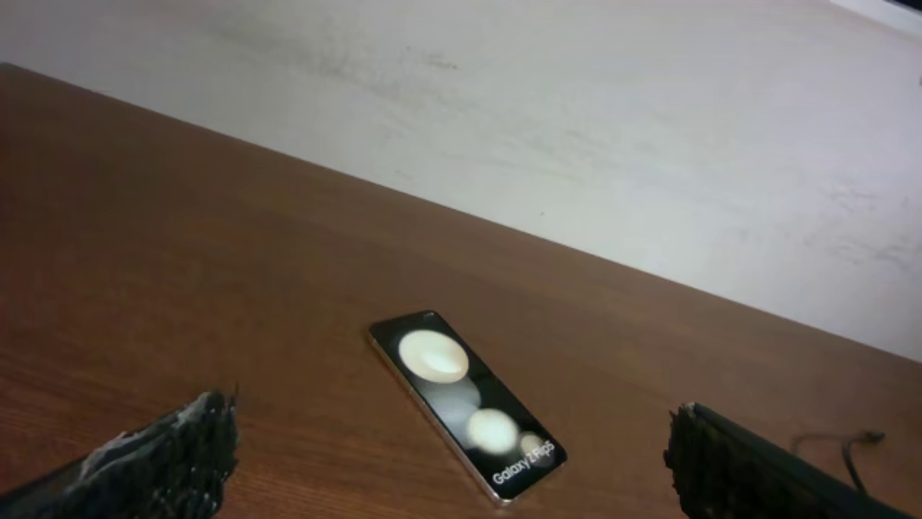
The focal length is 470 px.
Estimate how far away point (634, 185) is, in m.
0.599
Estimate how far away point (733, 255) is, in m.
0.639
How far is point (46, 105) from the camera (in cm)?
50.9
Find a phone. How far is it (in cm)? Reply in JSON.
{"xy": [510, 453], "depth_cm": 30.8}
